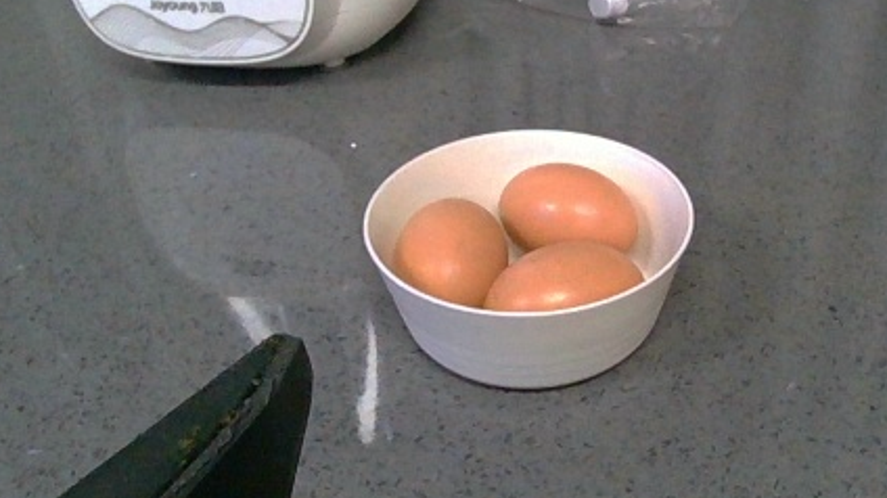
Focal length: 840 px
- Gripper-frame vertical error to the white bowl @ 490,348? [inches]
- Go 4.4 inches down.
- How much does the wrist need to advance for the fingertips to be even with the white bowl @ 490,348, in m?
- 0.126 meters forward.
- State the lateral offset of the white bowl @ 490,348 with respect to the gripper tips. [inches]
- 1.3 inches left, more or less.
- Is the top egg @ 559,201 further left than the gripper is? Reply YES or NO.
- YES
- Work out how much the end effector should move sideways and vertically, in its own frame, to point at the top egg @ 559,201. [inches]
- Move 0.4 inches left and 4.0 inches down.
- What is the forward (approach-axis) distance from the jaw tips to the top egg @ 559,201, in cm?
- About 19.8 centimeters, forward only.
